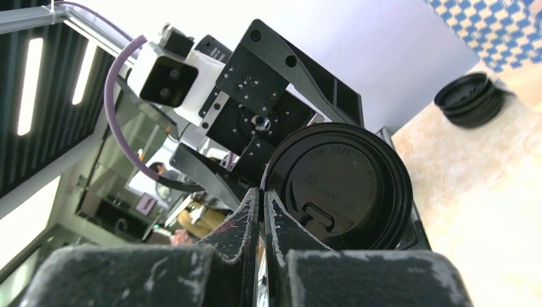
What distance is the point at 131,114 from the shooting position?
169.52 inches

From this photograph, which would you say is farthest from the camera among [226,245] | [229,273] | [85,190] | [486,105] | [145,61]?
[85,190]

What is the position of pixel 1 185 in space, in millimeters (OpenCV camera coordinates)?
(-3132, 353, 3177)

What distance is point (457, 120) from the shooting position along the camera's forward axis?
20.37 inches

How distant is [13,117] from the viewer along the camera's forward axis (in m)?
2.759

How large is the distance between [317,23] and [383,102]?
28.0 cm

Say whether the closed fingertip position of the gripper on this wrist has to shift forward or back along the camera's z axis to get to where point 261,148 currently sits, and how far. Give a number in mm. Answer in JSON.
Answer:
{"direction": "forward", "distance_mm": 93}

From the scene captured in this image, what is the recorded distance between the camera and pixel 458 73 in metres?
0.690

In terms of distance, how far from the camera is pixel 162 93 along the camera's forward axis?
8.88 inches

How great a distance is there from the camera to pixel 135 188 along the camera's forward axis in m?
3.559

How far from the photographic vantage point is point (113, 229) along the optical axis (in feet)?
14.405

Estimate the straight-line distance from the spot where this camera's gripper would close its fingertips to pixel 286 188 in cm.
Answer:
1.7

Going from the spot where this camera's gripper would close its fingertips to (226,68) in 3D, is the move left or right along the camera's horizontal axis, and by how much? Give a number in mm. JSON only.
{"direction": "left", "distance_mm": 31}

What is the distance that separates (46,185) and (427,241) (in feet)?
15.360

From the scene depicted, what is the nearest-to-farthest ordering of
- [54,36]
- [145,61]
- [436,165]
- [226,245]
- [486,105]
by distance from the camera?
1. [226,245]
2. [145,61]
3. [486,105]
4. [436,165]
5. [54,36]

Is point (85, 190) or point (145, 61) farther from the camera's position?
point (85, 190)

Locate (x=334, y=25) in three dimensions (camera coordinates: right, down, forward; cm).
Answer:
(15.6, -31.9, 67.8)

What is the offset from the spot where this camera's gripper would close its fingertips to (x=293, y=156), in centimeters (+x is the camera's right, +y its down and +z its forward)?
(1.7, -2.0, 0.8)

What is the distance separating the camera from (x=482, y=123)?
0.499 metres

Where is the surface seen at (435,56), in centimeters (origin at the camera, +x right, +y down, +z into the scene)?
(40.8, -24.5, 67.9)

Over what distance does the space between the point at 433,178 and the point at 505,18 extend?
295mm

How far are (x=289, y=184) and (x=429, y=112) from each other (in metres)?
0.634

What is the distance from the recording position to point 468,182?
1.515ft

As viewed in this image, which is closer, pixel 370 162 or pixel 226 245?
pixel 226 245

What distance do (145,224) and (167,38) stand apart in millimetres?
4752

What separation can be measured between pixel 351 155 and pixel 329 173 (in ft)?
0.056
